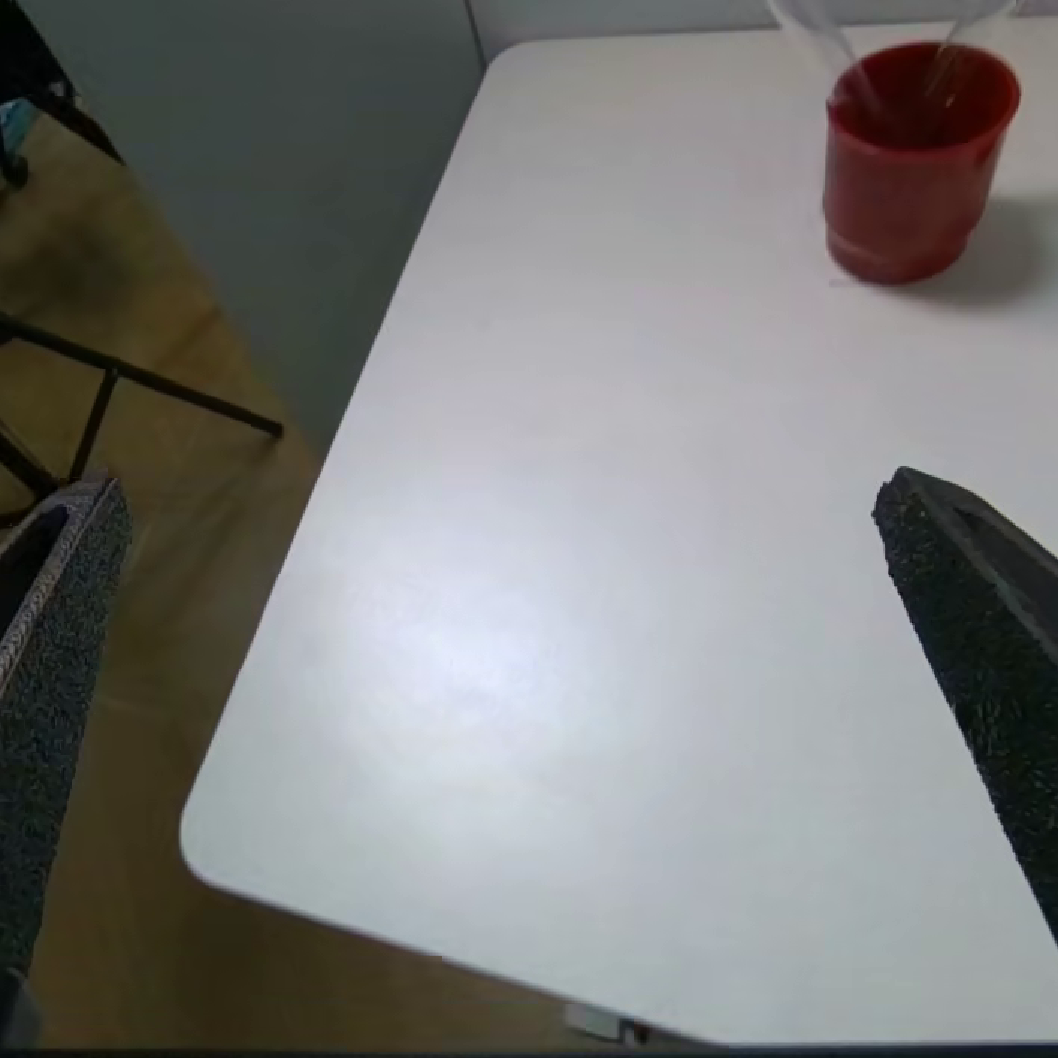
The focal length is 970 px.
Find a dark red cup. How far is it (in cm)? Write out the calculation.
Pixel: (897, 189)
Edge pixels: (829, 134), (990, 187)
Size in the image = sqrt((990 - 829)^2 + (187 - 134)^2) = 169 px
Physical size: about 7.8 cm
Distance from the camera = focal length * physical size / size in the image = 970 * 7.8 / 169 = 44.8 cm
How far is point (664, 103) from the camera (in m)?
0.629
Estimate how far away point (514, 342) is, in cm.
56.1
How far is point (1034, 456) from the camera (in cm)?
44.2
